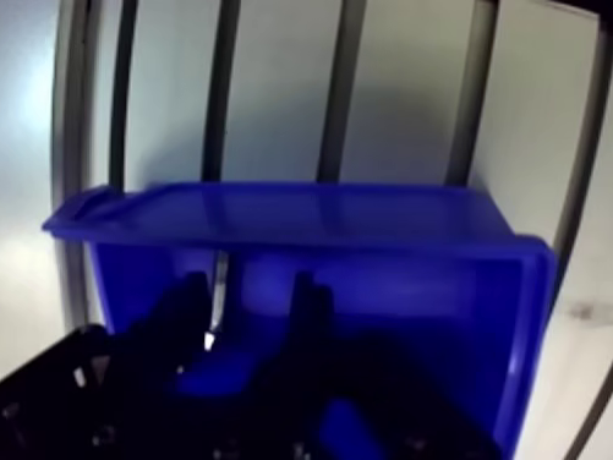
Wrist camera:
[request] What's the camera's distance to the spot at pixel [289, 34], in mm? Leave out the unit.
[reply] 172
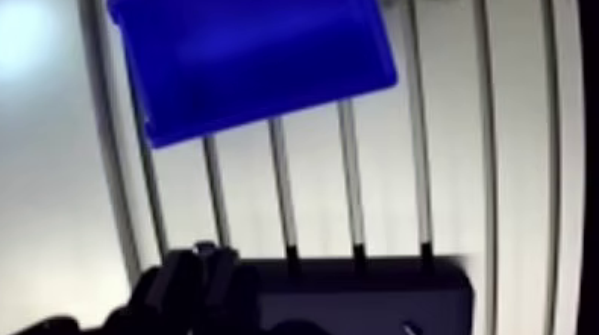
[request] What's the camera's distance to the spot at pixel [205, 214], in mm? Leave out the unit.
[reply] 432
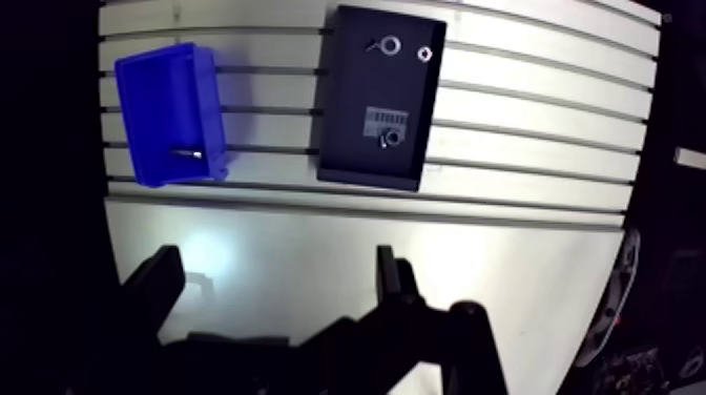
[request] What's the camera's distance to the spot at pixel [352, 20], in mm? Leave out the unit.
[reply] 434
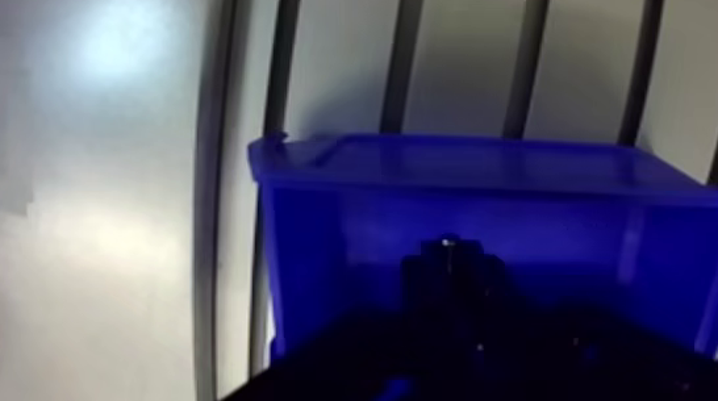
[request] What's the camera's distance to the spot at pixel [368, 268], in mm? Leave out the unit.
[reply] 223
